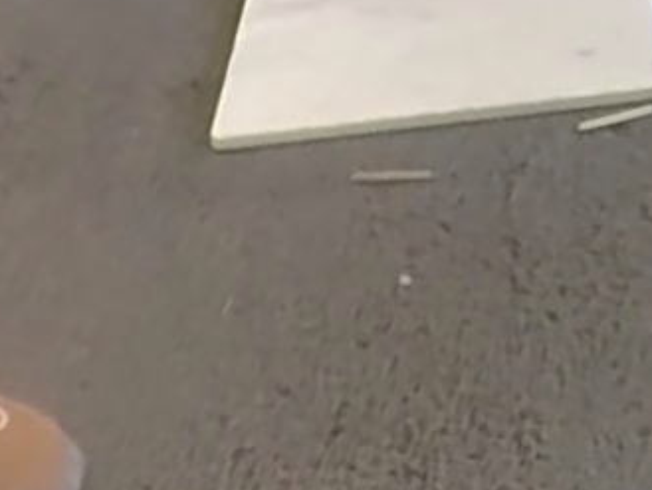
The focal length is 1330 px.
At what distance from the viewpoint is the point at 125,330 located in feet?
2.450

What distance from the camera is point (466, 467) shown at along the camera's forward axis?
0.623 m

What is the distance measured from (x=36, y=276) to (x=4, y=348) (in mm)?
56

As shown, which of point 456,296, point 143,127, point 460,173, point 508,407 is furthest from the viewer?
point 143,127

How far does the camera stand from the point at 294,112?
0.873 meters

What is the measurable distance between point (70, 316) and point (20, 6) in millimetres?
352

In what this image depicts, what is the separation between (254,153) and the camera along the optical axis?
844 millimetres

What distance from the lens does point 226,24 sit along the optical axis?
93.6 cm

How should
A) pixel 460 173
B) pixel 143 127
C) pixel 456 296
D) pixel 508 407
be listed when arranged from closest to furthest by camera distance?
pixel 508 407
pixel 456 296
pixel 460 173
pixel 143 127

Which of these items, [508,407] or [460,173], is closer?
[508,407]

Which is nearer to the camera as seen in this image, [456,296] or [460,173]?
[456,296]

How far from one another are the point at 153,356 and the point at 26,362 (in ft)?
0.240

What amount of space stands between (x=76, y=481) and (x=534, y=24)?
0.423 meters

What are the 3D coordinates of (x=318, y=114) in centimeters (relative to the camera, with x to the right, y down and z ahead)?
(-0.5, -8.6, 87.5)

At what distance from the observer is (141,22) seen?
979 mm

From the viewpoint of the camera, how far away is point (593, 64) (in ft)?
2.758

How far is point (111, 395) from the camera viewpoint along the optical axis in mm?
712

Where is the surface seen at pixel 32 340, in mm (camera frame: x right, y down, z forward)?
(-160, 52, 758)

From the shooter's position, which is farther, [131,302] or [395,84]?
[395,84]

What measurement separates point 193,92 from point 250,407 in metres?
0.303

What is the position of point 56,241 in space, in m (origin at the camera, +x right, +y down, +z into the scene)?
(-0.160, -0.003, 0.818)

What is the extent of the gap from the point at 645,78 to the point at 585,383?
0.254 metres

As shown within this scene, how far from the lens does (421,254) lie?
0.742m
